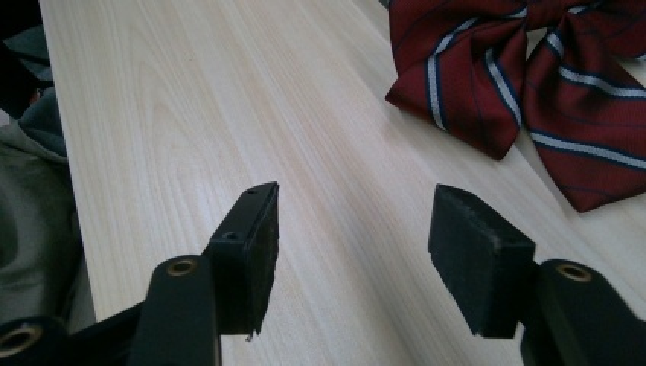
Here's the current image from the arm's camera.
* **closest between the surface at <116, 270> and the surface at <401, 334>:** the surface at <401, 334>
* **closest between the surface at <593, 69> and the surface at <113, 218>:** the surface at <593, 69>
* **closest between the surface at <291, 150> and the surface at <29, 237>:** the surface at <291, 150>
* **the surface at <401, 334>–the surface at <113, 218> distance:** 17.3 centimetres
